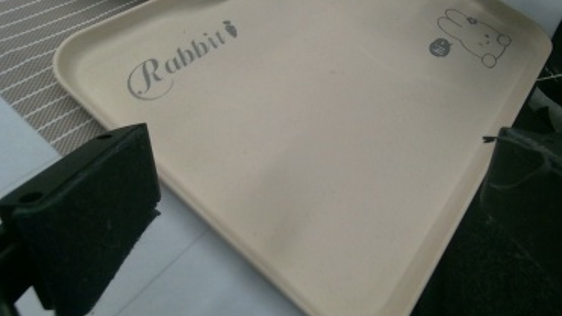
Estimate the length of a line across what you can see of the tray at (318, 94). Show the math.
Physical span ≈ 27.3 cm
Edges: (128, 12), (471, 197)
Apparent span = √((471 − 128)² + (197 − 12)²) = 390 px
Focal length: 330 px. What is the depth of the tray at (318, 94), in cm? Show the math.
Distance = focal length × physical span / apparent span = 330 × 27.3 / 390 = 23.1 cm
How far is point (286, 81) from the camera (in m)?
0.247
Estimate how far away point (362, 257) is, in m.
0.190
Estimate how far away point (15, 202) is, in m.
0.055
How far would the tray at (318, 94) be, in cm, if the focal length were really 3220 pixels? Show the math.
Distance = focal length × physical span / apparent span = 3220 × 27.3 / 390 = 225.4 cm
